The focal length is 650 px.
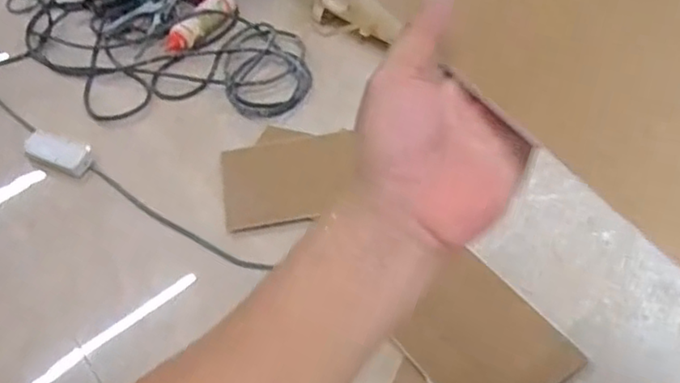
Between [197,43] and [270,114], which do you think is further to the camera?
[197,43]

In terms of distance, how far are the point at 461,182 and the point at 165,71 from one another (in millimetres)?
1165

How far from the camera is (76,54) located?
1.46 metres

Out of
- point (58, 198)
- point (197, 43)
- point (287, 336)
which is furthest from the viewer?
point (197, 43)

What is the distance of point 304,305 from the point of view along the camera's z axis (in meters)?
0.32

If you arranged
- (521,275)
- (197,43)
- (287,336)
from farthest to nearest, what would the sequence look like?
1. (197,43)
2. (521,275)
3. (287,336)

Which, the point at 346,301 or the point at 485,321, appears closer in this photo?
the point at 346,301

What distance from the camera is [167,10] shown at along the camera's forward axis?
4.875ft

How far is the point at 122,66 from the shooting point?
1.41 m

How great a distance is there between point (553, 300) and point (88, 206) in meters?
0.76

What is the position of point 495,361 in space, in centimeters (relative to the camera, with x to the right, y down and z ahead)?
(20.0, 22.1, 87.1)

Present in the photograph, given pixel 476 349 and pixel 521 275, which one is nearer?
pixel 476 349

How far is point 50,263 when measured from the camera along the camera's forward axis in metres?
1.01

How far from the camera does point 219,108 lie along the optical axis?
1313 millimetres

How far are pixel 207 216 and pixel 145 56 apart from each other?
50.0cm

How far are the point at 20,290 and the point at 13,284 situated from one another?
0.01 meters

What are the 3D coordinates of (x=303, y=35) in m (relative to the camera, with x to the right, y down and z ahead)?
(-0.082, -0.349, 1.450)

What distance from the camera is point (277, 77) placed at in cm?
135.3

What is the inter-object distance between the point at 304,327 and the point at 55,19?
1.51 m

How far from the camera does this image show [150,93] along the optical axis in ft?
4.44

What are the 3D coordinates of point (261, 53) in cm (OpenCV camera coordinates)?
(-17.2, -30.1, 140.4)

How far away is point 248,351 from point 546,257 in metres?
0.74

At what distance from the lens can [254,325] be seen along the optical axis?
1.079 ft
